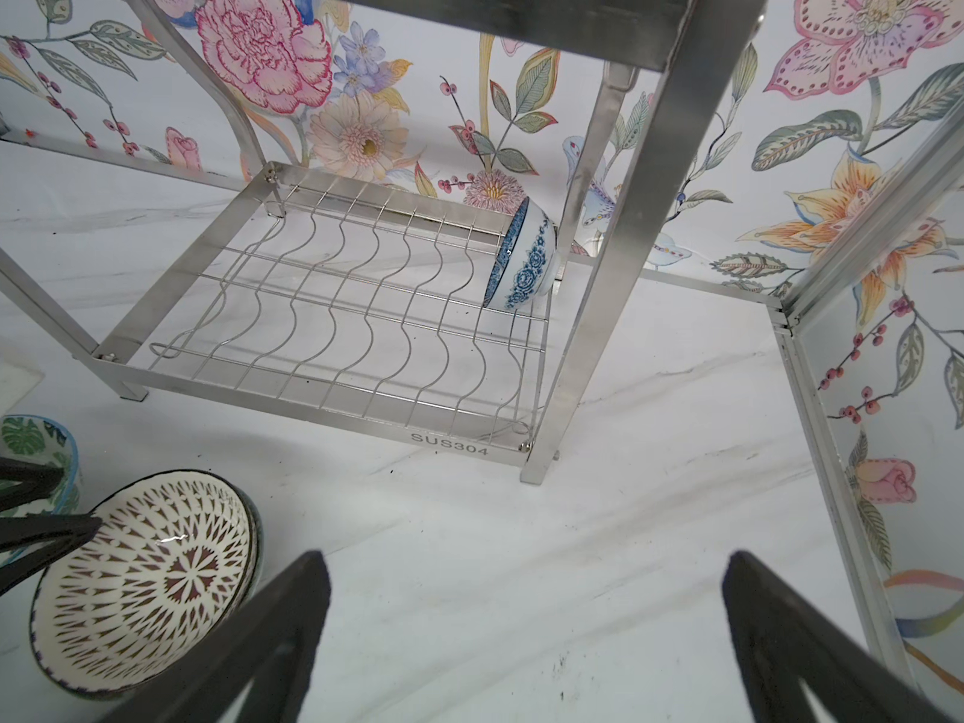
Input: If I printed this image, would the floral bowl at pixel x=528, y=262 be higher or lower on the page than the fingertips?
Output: Higher.
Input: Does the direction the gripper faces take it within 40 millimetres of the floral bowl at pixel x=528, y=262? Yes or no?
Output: Yes.
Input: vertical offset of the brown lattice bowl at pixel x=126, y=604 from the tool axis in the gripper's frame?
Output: Down by 183 millimetres.
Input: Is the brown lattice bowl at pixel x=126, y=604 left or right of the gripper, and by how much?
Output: Left by 266 millimetres.
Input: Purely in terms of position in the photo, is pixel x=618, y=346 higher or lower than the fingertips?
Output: Higher.
